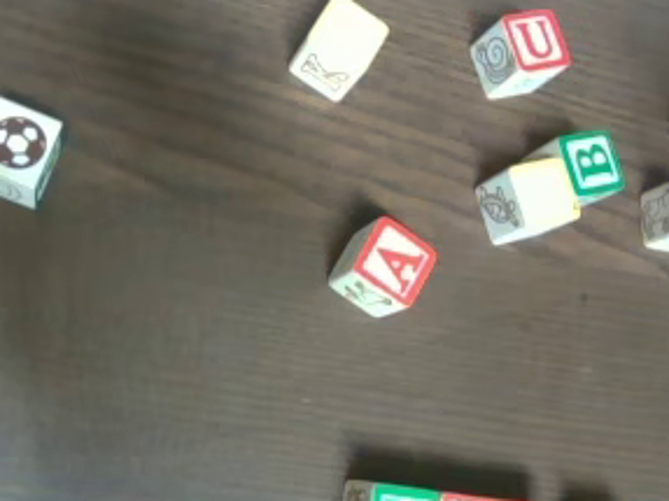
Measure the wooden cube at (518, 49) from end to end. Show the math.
Real size ≈ 3.8 cm
Edges: (505, 16), (535, 90)
Apparent size = √((535 - 505)² + (90 - 16)²) = 80 px
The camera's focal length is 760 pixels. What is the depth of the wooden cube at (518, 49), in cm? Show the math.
Depth = focal length × real size / apparent size = 760 × 3.8 / 80 = 36.1 cm
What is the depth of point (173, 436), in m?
0.311
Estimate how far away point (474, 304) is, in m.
0.357
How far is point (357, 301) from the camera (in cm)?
33.7
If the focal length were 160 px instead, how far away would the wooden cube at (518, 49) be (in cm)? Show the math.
Depth = focal length × real size / apparent size = 160 × 3.8 / 80 = 7.6 cm
